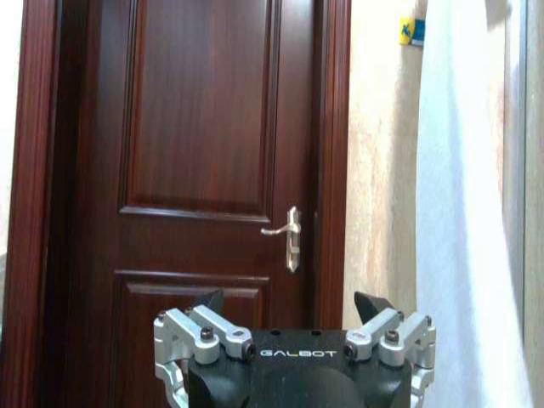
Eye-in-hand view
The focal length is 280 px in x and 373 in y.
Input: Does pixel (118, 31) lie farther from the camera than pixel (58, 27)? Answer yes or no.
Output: yes
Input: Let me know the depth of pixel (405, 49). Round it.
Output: It's about 0.82 m away.
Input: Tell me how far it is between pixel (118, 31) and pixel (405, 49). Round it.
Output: I get 0.85 m.
